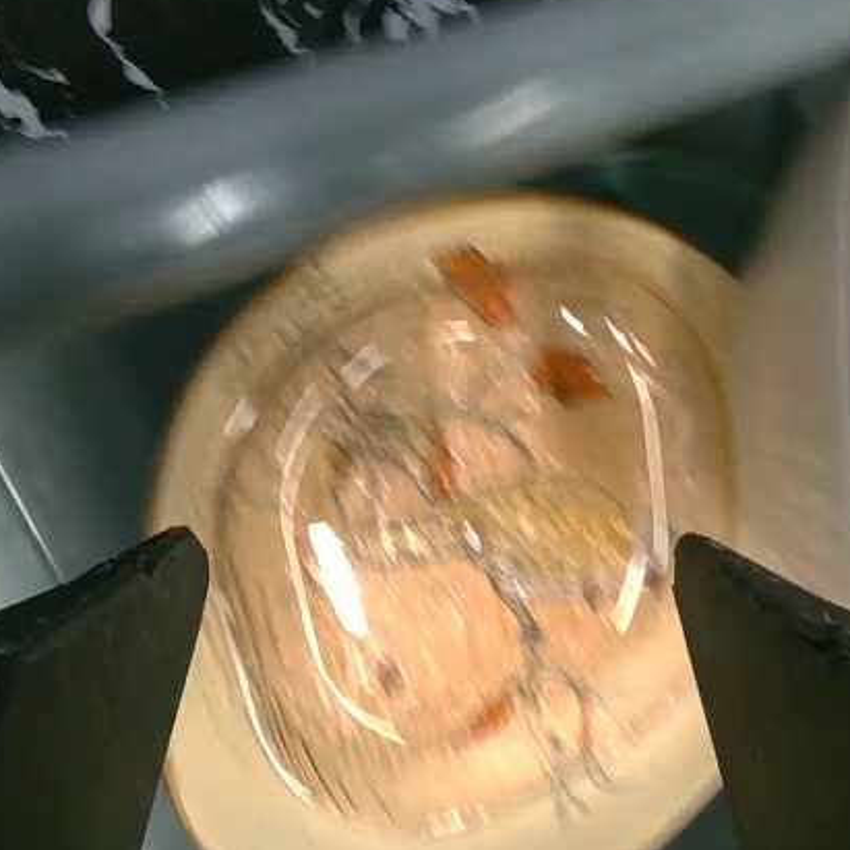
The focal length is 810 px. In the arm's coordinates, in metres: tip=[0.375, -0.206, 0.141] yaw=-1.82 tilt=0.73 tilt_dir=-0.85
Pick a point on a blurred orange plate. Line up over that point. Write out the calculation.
Blurred orange plate: pixel (451, 453)
Going straight down, the gripper lands at: (343, 462)
Gap right in the image ~ 0.031 m
Gap up in the image ~ -0.003 m
Image right, in the arm's axes = (cos(yaw), sin(yaw)) = (cos(-1.82), sin(-1.82)) = (-0.247, -0.969)
Image up, in the arm's axes = (-sin(yaw), cos(yaw)) = (0.969, -0.247)
Move = gap right * image right + gap up * image up = 0.031 * (-0.247, -0.969) + (-0.003) * (0.969, -0.247) = (-0.011, -0.029) m
Target = tip + move = (0.375, -0.206) + (-0.011, -0.029) = (0.364, -0.235) m
Length of the move = sqrt((-0.011)**2 + (-0.029)**2) = 0.031 m
Lined up to begin with (within 0.02 m)? 0.031 >= 0.02, so no
